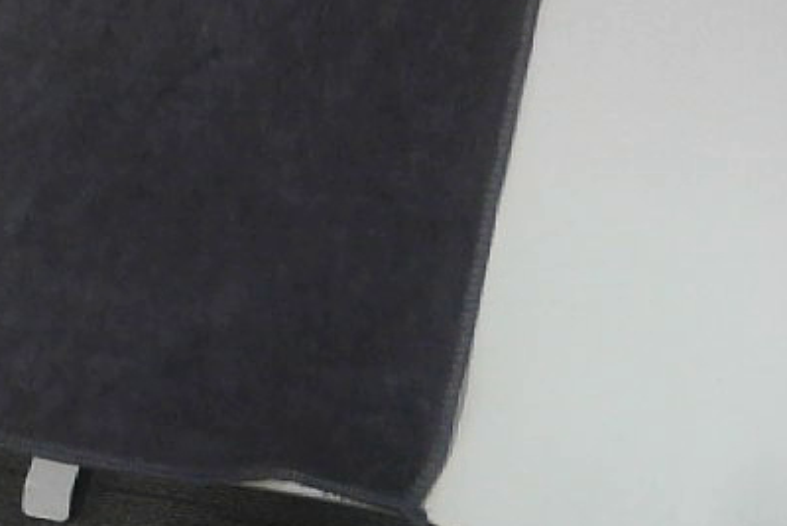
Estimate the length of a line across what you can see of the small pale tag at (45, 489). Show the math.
Real size ≈ 5.6 cm
Edge pixels: (25, 485), (71, 495)
Size in pixels = √((71 − 25)² + (495 − 485)²) = 47 px
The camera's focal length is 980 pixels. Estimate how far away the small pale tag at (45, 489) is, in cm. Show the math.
Depth = focal length × real size / size in pixels = 980 × 5.6 / 47 = 116.8 cm
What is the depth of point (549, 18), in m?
0.392
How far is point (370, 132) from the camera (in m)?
0.386
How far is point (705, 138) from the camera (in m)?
0.371
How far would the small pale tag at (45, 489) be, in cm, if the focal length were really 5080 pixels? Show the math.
Depth = focal length × real size / size in pixels = 5080 × 5.6 / 47 = 605.3 cm
